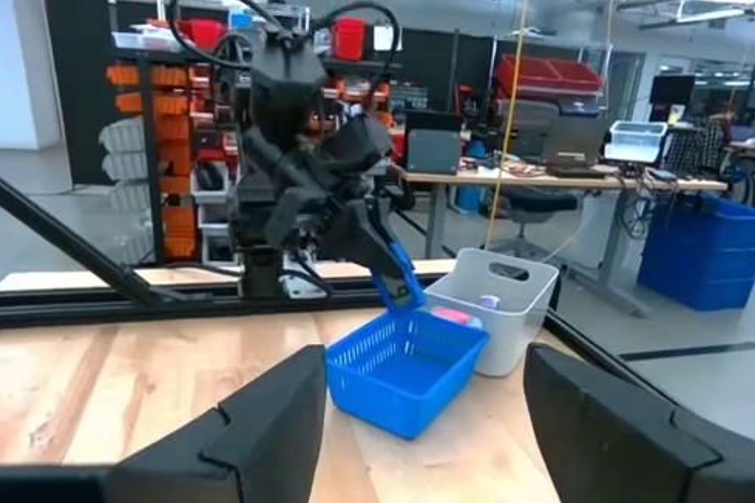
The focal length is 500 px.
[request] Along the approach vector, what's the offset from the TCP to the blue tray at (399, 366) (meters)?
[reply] 0.383 m.
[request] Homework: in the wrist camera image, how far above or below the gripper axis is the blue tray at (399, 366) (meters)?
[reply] 0.229 m down.
